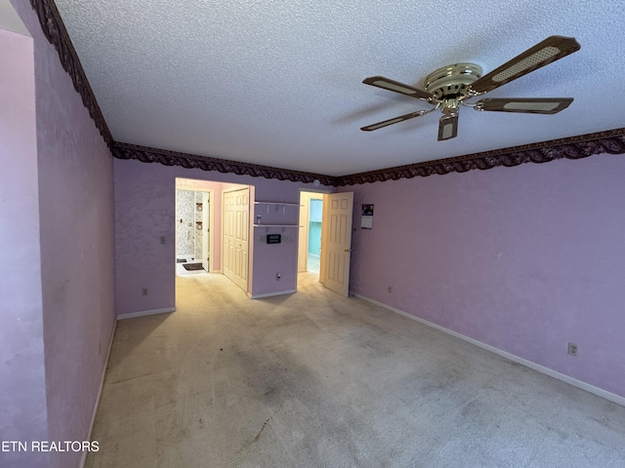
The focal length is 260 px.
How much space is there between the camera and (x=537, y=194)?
8.98ft

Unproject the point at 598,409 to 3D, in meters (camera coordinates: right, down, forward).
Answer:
(2.39, 1.48, 2.19)

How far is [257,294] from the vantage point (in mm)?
4625

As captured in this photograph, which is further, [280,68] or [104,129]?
[104,129]

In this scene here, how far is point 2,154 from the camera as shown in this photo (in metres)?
0.90

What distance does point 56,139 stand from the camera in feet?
3.75

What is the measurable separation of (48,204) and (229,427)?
176 cm

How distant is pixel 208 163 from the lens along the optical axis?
12.8 feet

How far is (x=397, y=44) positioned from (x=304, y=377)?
8.51 ft

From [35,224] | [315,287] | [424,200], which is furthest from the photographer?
[315,287]

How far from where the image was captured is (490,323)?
3.11 meters

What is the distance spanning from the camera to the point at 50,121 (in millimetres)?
1078

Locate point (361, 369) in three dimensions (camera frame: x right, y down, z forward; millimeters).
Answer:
(494, 1355, 2623)

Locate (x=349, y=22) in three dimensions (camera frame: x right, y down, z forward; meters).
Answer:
(0.16, -0.91, 1.13)

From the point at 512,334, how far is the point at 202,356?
3391mm

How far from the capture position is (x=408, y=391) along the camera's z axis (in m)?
2.32

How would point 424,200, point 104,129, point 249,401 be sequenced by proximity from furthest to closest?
point 424,200 > point 104,129 > point 249,401

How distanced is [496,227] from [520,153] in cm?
83

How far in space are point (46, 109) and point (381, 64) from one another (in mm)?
1540

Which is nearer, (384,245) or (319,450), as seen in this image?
(319,450)

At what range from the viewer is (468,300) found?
130 inches

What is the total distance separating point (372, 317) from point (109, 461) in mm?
3221

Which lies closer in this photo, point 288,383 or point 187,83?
point 187,83
